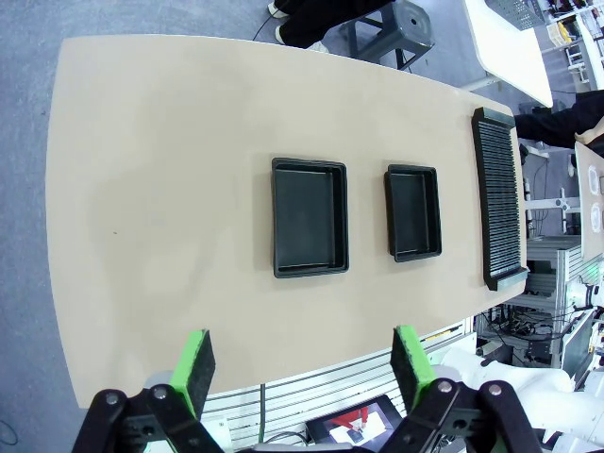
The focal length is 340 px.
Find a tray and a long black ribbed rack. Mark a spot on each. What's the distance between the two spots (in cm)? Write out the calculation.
Tray: pixel (411, 191), depth ≈ 69.3 cm
Long black ribbed rack: pixel (504, 271), depth ≈ 82.1 cm
Difference across the image ≈ 38.2 cm
Depth difference = 82.1 - 69.3 = 12.8 cm
Straight-line distance = sqrt(difference across the image^2 + depth difference^2) = sqrt(38.2^2 + 12.8^2) = 40.3 cm
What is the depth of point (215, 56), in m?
0.509
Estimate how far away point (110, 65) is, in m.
0.432
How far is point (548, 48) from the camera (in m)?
2.754
